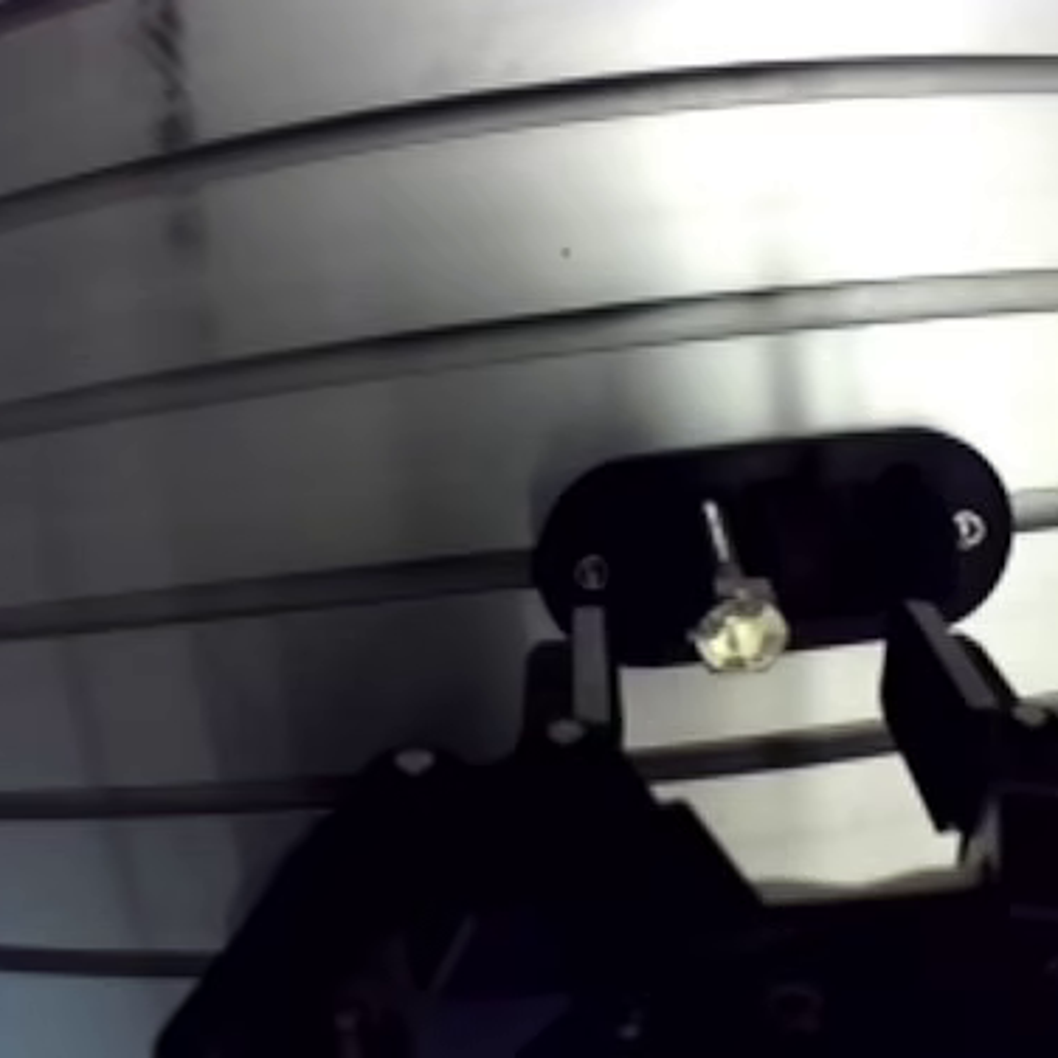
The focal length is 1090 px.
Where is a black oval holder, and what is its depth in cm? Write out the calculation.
Position in the image: (851, 505)
Opposite edges: (536, 574), (1011, 518)
Size in pixels = sqrt((1011 - 536)^2 + (574 - 518)^2) = 478 px
Actual size ≈ 10.4 cm
Depth = focal length * actual size / size in pixels = 1090 * 10.4 / 478 = 23.7 cm
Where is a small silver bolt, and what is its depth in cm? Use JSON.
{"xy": [969, 524], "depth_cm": 22.2}
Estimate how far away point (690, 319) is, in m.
0.231
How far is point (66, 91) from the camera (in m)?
0.218
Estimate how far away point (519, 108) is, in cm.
22.3
